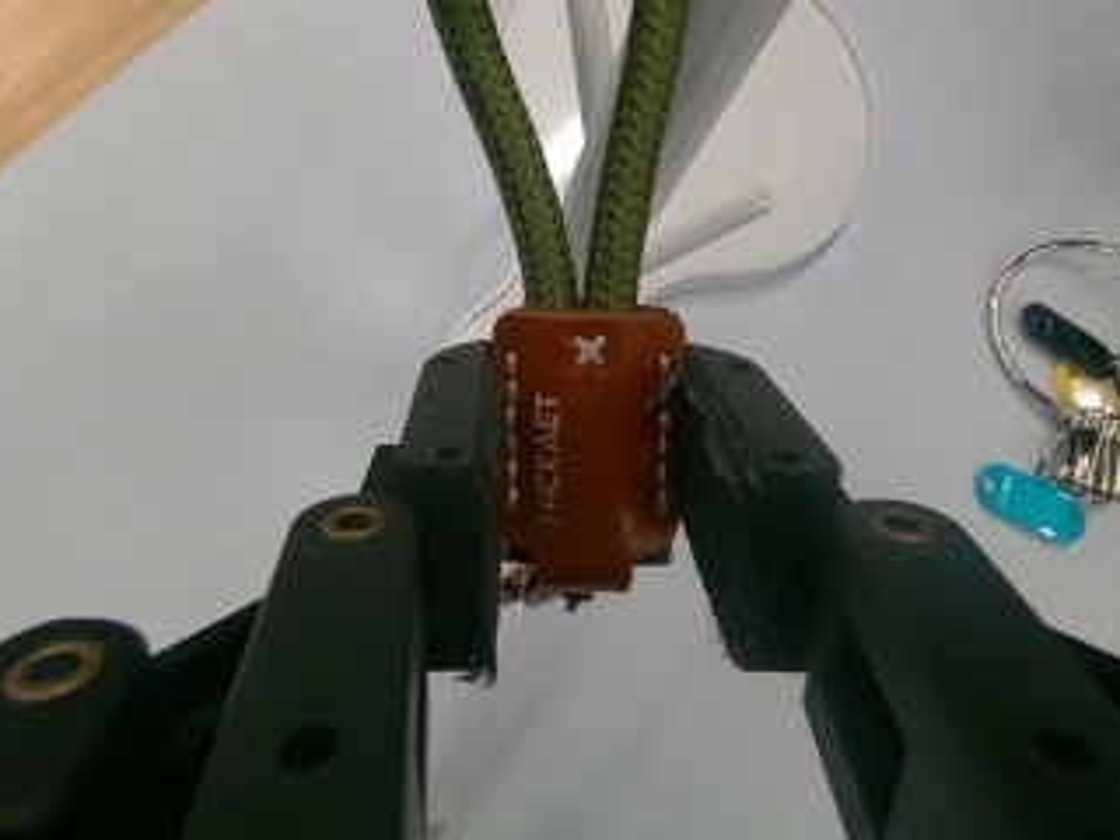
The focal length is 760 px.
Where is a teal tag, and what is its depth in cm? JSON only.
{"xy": [1020, 498], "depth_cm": 30.9}
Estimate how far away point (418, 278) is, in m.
0.290
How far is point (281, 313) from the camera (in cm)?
27.7
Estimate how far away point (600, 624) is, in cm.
27.2
